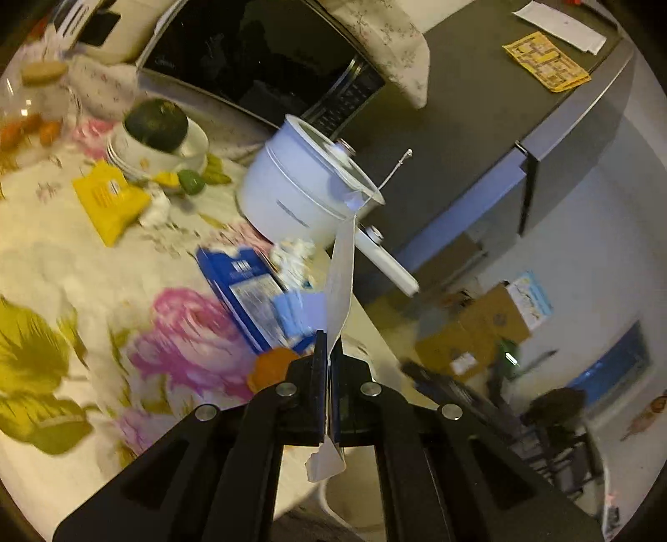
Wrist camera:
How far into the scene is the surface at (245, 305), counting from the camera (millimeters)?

Around 278 millimeters.

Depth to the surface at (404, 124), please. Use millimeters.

Depth: 620 millimeters.

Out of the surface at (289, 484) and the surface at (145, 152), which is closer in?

The surface at (289, 484) is closest.

